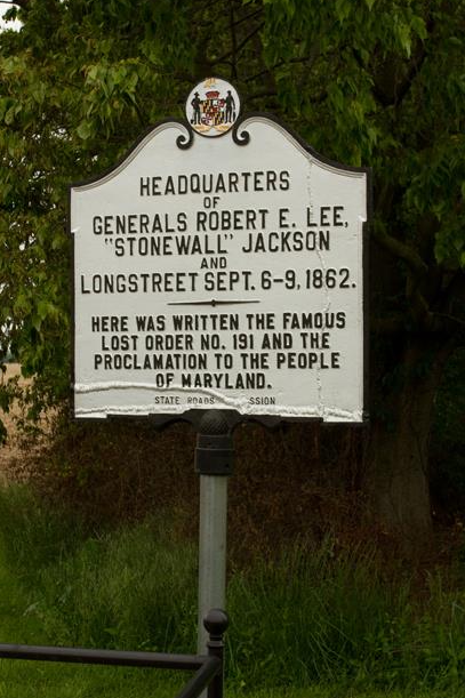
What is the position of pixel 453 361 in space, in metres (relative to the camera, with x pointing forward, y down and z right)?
(11.31, 0.13, 2.25)

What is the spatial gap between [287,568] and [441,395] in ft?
16.2

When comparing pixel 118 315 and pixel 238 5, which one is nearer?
pixel 118 315

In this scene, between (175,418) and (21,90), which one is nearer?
(175,418)

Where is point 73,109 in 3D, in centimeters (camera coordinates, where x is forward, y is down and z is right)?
(647, -140, -93)

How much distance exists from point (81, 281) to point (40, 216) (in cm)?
227

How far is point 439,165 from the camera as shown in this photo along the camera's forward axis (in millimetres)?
7143

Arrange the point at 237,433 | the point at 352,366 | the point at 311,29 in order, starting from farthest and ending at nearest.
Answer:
the point at 237,433, the point at 311,29, the point at 352,366

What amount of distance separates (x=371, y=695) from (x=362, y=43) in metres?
3.71

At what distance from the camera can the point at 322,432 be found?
32.7ft

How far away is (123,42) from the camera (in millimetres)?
6842

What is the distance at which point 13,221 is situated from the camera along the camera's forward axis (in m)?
7.04

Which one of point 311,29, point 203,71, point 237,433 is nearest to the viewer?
point 311,29

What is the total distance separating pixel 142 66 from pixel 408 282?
145 inches

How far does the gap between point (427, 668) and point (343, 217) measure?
3315mm

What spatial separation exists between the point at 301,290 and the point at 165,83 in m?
2.75

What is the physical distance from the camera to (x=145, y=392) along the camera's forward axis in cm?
464

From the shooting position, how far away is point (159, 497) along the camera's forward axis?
978 centimetres

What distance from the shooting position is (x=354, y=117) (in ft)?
20.0

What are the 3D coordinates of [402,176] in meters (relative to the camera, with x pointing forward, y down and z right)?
(7.75, -1.20, 1.18)

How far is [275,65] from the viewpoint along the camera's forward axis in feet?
22.8

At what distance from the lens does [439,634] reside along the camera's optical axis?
22.0ft
